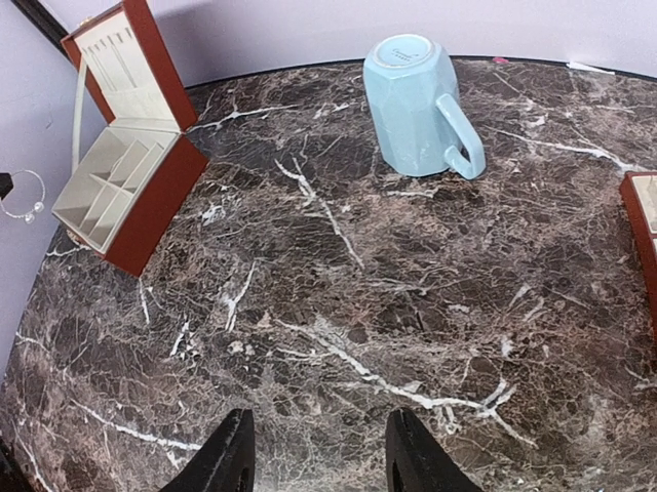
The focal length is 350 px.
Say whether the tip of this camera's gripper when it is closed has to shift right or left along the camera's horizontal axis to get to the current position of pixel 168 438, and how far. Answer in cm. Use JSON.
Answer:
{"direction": "left", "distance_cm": 14.4}

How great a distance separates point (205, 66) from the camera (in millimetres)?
524

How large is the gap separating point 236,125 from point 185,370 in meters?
0.31

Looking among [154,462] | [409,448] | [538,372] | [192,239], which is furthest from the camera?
[192,239]

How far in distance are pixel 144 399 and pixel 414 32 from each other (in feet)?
1.73

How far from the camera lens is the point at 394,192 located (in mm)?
313

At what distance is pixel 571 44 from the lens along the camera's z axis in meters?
0.30

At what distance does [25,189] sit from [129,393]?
0.48m

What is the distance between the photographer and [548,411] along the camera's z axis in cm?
19.1

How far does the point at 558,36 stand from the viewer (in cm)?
29.8

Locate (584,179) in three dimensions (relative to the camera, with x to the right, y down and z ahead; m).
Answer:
(0.237, -0.060, 0.248)

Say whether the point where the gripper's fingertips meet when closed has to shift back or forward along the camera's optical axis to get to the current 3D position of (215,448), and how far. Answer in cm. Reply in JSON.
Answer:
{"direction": "back", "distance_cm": 2.3}

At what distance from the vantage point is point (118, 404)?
318 millimetres

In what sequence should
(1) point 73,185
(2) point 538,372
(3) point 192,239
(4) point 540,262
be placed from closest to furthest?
1. (2) point 538,372
2. (4) point 540,262
3. (3) point 192,239
4. (1) point 73,185

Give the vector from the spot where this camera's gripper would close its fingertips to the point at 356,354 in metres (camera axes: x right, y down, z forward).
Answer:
(0.029, 0.031, 0.168)

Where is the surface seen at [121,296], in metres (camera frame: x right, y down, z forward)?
(-0.243, 0.062, 0.385)

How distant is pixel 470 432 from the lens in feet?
0.68

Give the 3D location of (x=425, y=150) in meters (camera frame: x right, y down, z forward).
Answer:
(0.089, -0.081, 0.277)

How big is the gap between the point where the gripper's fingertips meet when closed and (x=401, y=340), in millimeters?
173

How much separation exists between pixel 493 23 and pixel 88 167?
2.020ft

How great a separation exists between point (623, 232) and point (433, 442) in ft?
0.90

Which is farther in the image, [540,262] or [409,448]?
[540,262]

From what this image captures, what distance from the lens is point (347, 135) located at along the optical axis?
36.3 cm

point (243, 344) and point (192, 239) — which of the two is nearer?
point (243, 344)

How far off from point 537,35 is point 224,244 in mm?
440

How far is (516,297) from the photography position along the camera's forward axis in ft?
0.77

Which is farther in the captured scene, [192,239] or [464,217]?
[192,239]
